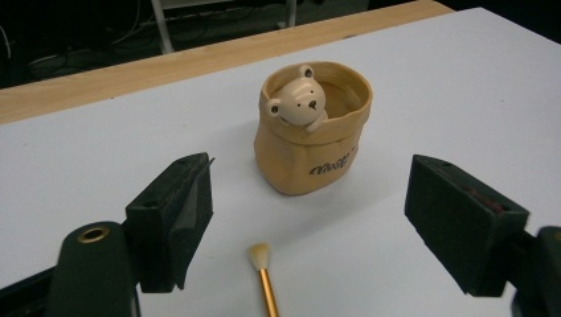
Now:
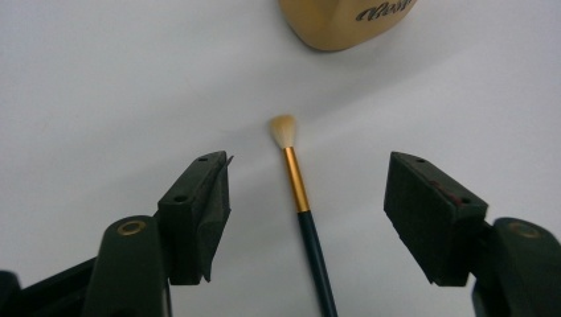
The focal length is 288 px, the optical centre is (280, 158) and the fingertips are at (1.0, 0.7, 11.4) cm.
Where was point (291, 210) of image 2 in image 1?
out of view
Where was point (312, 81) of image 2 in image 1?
[282, 217]
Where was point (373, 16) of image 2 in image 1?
[321, 171]
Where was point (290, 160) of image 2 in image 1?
[264, 280]
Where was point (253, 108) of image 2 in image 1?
[235, 239]
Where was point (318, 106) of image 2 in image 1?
[287, 236]
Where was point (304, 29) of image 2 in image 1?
[275, 180]
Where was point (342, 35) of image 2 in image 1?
[301, 184]
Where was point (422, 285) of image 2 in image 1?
out of view
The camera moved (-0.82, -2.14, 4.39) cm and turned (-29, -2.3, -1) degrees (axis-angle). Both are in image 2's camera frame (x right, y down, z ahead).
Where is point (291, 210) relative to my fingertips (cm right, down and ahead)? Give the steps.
In image 1: out of view, so can't triangulate
Depth by eye ≈ 15.5 cm
Right of the camera = (x - centre x) · depth / focal length = (291 - 280) · 15.5 / 288 = 0.6 cm
Down from the camera = (y - centre y) · depth / focal length = (210 - 158) · 15.5 / 288 = 2.8 cm
From the fingertips = (right, down, depth) - fingertips = (0.6, 2.8, 15.5) - (1.0, 0.7, 11.4) = (-0.4, 2.1, 4.1) cm
Would closing now pinch that exact spot? no
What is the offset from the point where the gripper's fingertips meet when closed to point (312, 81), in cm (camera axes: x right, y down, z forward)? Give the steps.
In image 1: (282, 217)
Lens distortion: small
With the camera's turn undone = (282, 217) rotated by (29, 2.3, 1) degrees = (294, 68)
Parallax in x = 294 - 312 = -18 px
Pixels from centre = 294 - 280 = 14 px
Depth = (focal length · move right - pixels from centre · move ahead) / parallax = (288 · (-0.82) - 14 · 4.39) / (-18) = (-236.16 - 61.46) / (-18) = -297.62 / (-18) = 16.5 cm
Right of the camera = (x - centre x) · depth / focal length = (312 - 280) · 16.5 / 288 = 1.8 cm
Down from the camera = (y - centre y) · depth / focal length = (81 - 158) · 16.5 / 288 = -4.4 cm
From the fingertips = (right, down, depth) - fingertips = (1.8, -4.4, 16.5) - (1.0, 0.7, 11.4) = (0.8, -5.1, 5.1) cm
Would closing now pinch that exact spot? no
